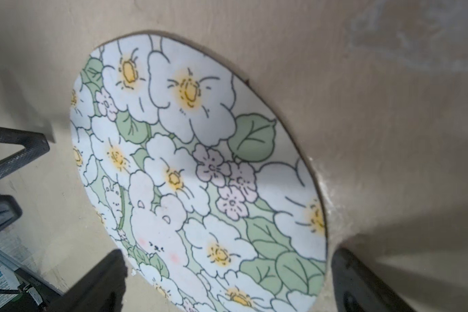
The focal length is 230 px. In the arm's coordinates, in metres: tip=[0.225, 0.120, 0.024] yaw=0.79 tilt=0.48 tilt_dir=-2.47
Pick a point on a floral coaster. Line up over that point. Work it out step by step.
Floral coaster: at (196, 177)
Where the gripper would land: (250, 231)
Offset right in the image ≈ -0.031 m
Offset up in the image ≈ 0.020 m
Image right, in the arm's axes = (cos(yaw), sin(yaw)) = (cos(0.79), sin(0.79)) = (0.704, 0.710)
Image up, in the arm's axes = (-sin(yaw), cos(yaw)) = (-0.710, 0.704)
Move = offset right × image right + offset up × image up = -0.031 × (0.704, 0.710) + 0.020 × (-0.710, 0.704) = (-0.036, -0.008) m
Goal = tip + move = (0.225, 0.120) + (-0.036, -0.008) = (0.189, 0.112) m
Distance to move = √((-0.036)² + (-0.008)²) = 0.037 m
Lined up to begin with (within 0.02 m)? 0.037 ≥ 0.02, so no
